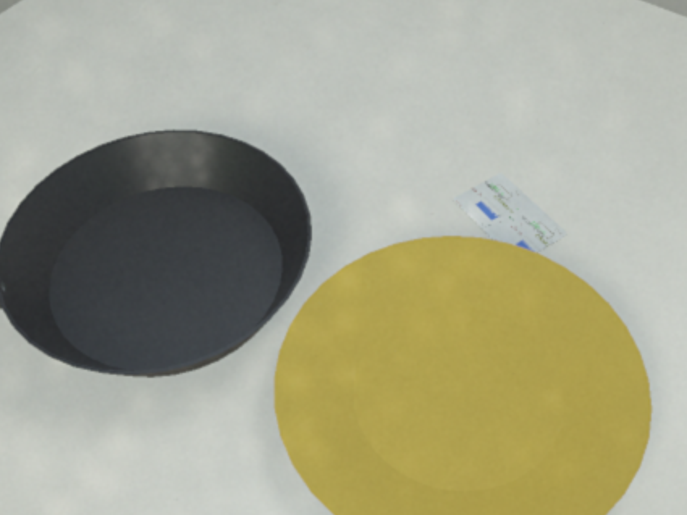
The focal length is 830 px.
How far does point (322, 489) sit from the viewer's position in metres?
0.53

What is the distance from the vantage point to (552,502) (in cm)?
52.9

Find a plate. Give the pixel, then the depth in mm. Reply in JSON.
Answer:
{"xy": [463, 401], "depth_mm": 587}

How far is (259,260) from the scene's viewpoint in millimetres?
674

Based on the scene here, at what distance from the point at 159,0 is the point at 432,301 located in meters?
0.48

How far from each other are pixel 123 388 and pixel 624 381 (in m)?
0.36

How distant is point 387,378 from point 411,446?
0.06 m

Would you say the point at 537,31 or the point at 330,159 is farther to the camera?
the point at 537,31

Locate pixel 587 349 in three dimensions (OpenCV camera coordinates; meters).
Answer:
(0.178, 0.067, 0.601)

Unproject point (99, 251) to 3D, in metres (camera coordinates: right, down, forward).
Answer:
(-0.200, -0.005, 0.688)

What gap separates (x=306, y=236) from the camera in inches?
25.15

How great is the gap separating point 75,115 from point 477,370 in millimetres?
456

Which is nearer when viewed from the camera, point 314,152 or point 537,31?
point 314,152

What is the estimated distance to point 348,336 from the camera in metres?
0.62

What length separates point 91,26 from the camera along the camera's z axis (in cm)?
88.2

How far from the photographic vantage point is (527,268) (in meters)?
0.64

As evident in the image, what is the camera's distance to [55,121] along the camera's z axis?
31.22 inches

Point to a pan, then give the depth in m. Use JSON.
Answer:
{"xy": [138, 257], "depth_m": 0.682}
